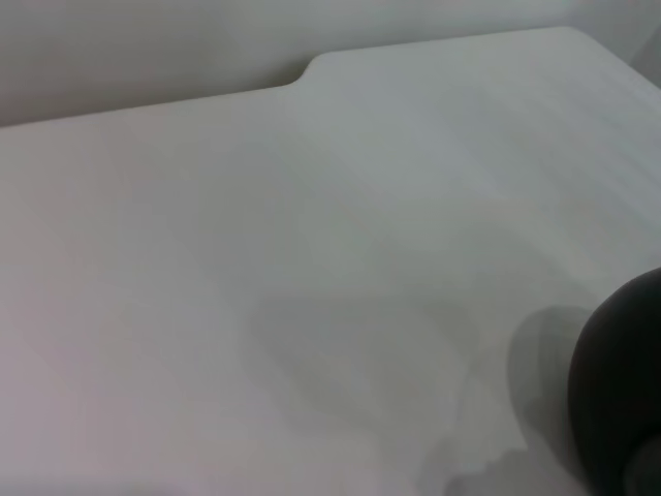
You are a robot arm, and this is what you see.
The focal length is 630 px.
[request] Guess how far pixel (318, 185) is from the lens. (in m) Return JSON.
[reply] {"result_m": 0.318}
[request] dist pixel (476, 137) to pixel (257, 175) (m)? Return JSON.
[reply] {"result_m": 0.159}
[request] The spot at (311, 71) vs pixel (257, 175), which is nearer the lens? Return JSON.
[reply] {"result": "pixel (257, 175)"}
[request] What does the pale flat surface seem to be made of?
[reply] Possibly smooth plastic or painted board
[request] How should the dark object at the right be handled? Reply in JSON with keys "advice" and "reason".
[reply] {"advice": "Get a fuller view of it before trying to grip or move it", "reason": "It is cut off by the frame and may be part of the gripper"}
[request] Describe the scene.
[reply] A smooth, pale flat surface fills most of the view, with a stepped, rounded far edge in front of a greyish background. A dark, rounded object pokes in at the lower right, and soft shadows fall on the surface beside it.
